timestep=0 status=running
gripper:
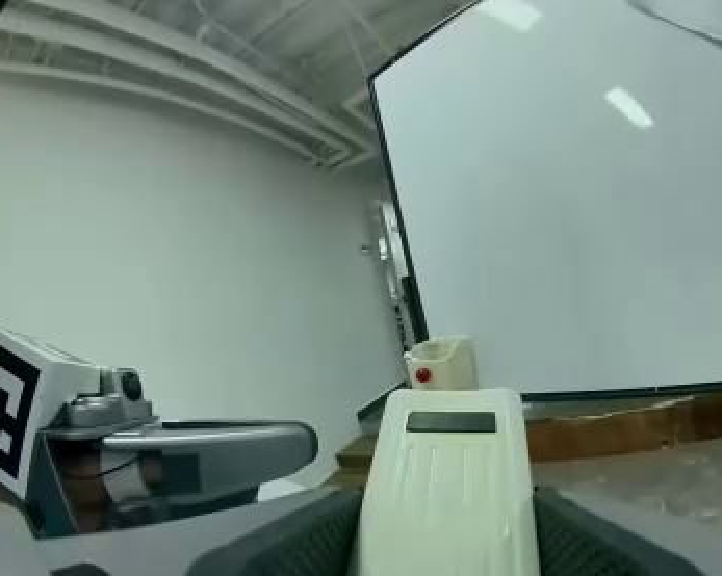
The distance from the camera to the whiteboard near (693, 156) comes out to 12 inches.
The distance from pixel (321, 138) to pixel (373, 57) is 29 inches.
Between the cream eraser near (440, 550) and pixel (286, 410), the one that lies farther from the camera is pixel (286, 410).
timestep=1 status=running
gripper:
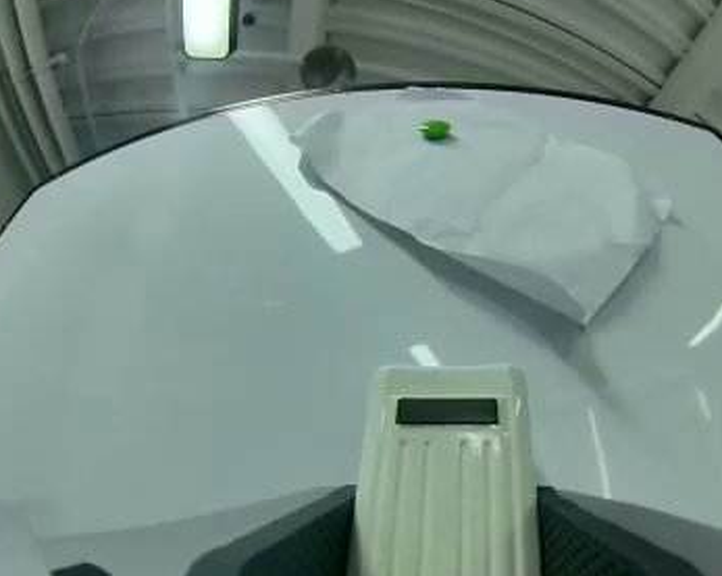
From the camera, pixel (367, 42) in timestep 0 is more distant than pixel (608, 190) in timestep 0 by 57 inches.
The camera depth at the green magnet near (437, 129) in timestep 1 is 10 inches.
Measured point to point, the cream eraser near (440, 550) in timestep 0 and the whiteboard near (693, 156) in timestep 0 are 24 inches apart.
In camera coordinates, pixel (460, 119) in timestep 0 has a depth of 25 inches.
